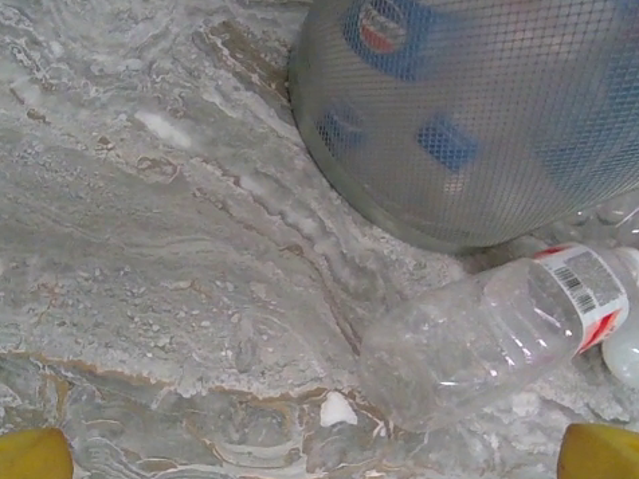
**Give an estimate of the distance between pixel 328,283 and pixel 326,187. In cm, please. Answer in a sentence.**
The actual distance between pixel 328,283 and pixel 326,187 is close to 6.3 centimeters.

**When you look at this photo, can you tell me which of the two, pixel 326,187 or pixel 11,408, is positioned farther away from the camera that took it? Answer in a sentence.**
In this photo, of pixel 326,187 and pixel 11,408, the more distant one is pixel 326,187.

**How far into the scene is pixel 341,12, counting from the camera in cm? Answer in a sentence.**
In camera coordinates, pixel 341,12 has a depth of 27.4 centimeters.

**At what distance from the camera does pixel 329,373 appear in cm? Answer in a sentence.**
From the viewpoint of this photo, pixel 329,373 is 27.9 centimeters away.

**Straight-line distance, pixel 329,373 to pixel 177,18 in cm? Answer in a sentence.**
Pixel 329,373 and pixel 177,18 are 23.3 centimeters apart.

